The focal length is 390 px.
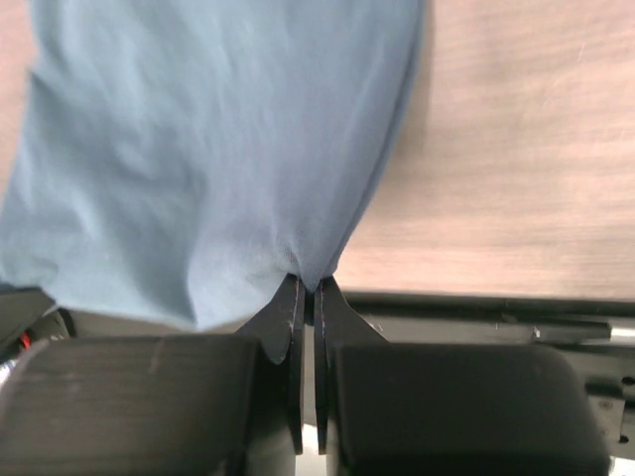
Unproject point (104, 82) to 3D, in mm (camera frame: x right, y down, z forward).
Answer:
(-148, -107, 265)

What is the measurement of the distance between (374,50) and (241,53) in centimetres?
7.9

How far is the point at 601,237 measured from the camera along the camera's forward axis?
0.197 metres

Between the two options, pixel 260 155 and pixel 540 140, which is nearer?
pixel 540 140

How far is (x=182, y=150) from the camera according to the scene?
0.842 feet

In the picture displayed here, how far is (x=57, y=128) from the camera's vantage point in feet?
0.896

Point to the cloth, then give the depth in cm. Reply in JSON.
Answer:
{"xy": [218, 149], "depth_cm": 24.7}

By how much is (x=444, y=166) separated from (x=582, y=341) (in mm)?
125

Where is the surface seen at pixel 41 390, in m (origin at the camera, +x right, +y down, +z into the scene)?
(-0.023, 0.013, 0.032)

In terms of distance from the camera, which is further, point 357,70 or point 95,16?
point 95,16

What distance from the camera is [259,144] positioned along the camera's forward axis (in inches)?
9.29

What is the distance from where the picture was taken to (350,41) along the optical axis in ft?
0.664

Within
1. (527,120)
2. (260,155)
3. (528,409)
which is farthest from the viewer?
(260,155)

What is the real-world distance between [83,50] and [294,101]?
0.162 metres

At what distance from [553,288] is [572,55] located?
0.119 m

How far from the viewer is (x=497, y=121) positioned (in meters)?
0.198

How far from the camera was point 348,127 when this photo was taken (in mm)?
211

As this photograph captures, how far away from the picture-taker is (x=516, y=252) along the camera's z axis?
0.216m
